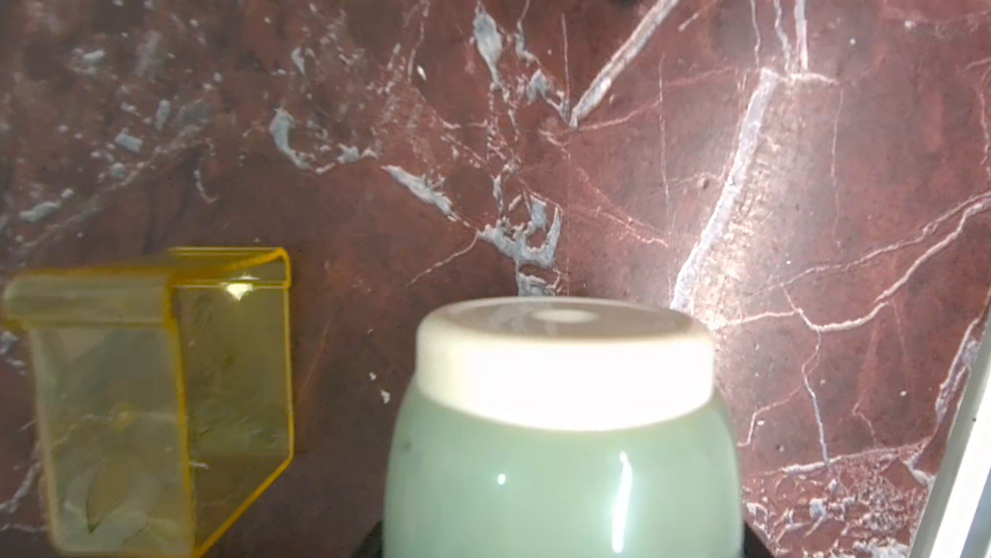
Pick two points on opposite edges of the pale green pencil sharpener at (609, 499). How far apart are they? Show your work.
True span ≈ 5.0 cm
Edges: (384, 499), (741, 499)
Apparent span = 741 - 384 = 357 px
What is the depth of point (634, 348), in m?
0.06
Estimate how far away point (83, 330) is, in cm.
9.8
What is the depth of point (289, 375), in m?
0.15
